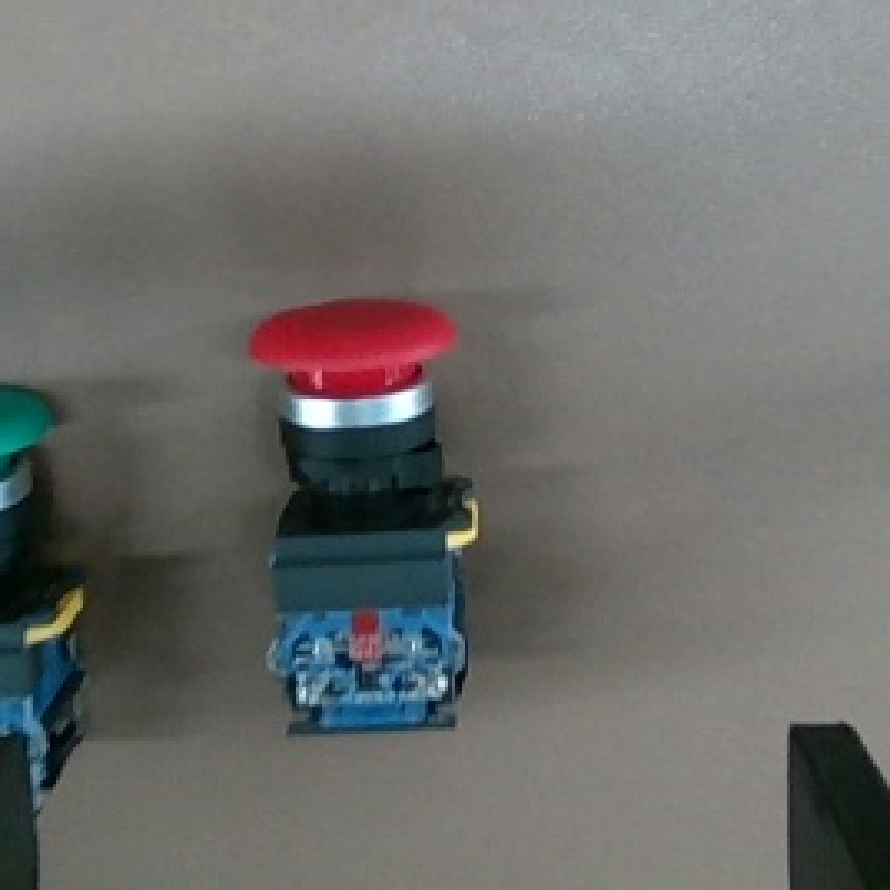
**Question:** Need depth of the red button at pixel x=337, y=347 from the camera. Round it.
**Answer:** 9 inches

